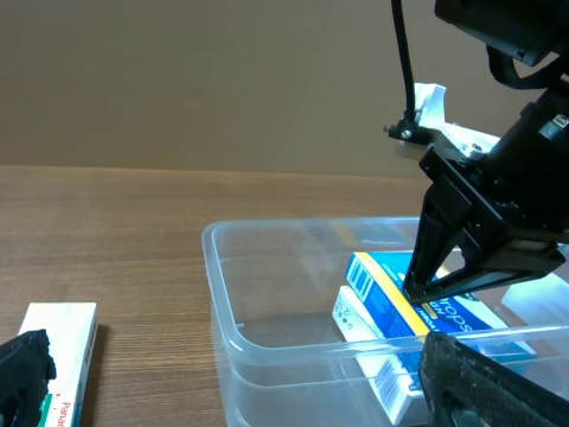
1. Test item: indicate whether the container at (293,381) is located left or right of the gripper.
right
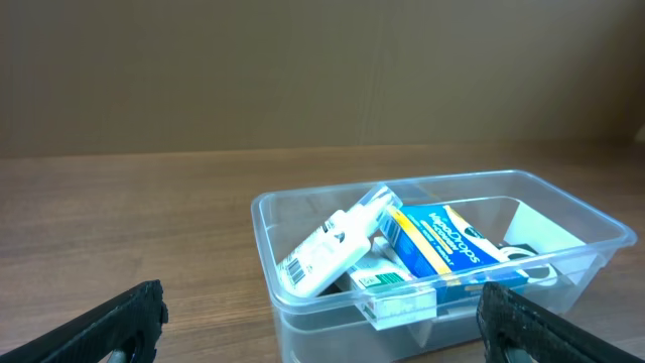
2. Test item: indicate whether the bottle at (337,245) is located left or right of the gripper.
right
